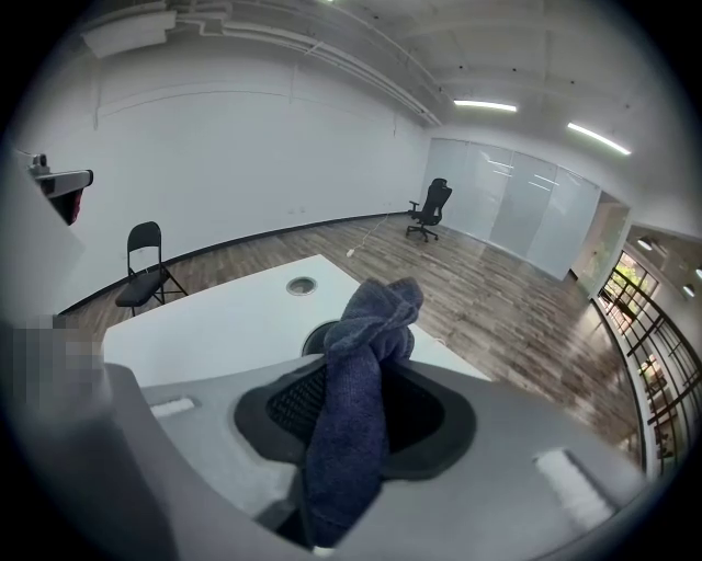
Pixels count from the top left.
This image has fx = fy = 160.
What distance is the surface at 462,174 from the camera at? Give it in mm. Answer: 3096 mm from the camera.
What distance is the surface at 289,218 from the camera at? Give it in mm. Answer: 2459 mm from the camera.
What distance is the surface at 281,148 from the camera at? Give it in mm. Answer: 1811 mm from the camera.
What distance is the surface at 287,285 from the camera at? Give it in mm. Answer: 335 mm from the camera.
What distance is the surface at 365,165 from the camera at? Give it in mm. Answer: 2807 mm from the camera.
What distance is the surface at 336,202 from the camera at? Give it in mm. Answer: 2856 mm from the camera.
